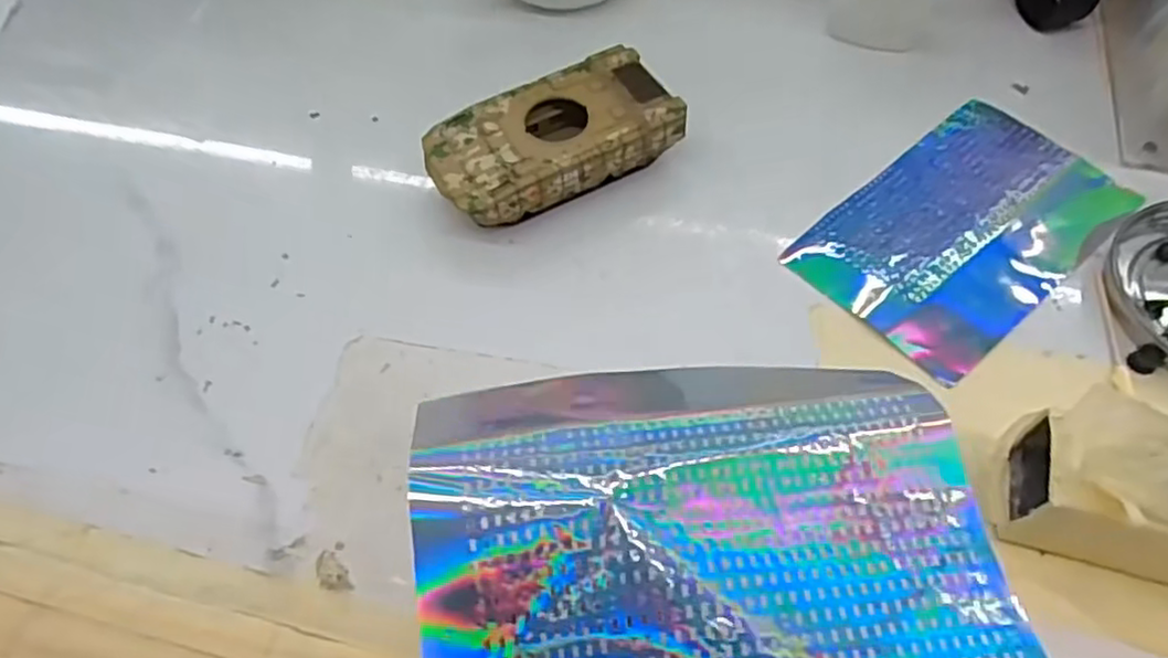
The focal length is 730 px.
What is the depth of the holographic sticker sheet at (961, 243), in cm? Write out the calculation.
Edge pixels: (866, 324), (1054, 141)
Physical span ≈ 9.9 cm
Apparent span = √((1054 - 866)² + (324 - 141)²) = 262 px
Depth = focal length · physical span / apparent span = 730 · 9.9 / 262 = 27.6 cm
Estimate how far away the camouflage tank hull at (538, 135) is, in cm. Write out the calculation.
Edge pixels: (437, 190), (667, 91)
Physical span ≈ 10.0 cm
Apparent span = √((667 - 437)² + (190 - 91)²) = 250 px
Depth = focal length · physical span / apparent span = 730 · 10.0 / 250 = 29.2 cm
